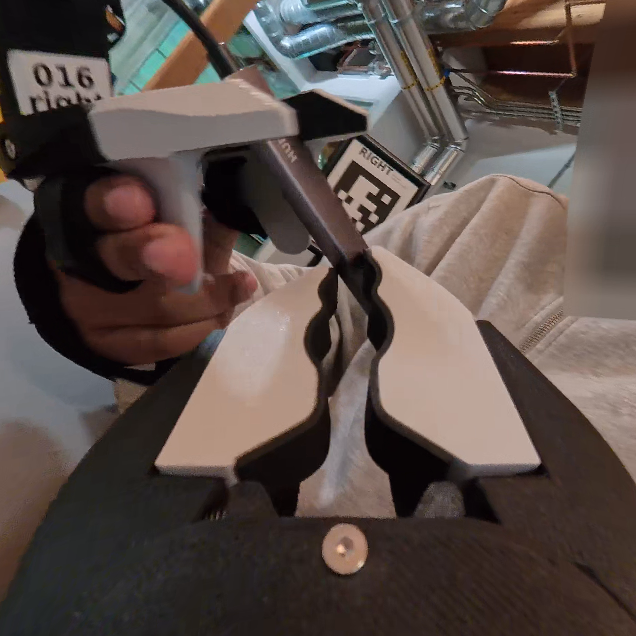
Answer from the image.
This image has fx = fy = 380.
Looking at the surface at (396, 271) and the surface at (468, 435), what sits nearer the lens is the surface at (468, 435).
The distance between the lens and the hub at (310, 191) is 12.0 centimetres.
The surface at (178, 81) lies at roughly 248.6 centimetres from the camera.
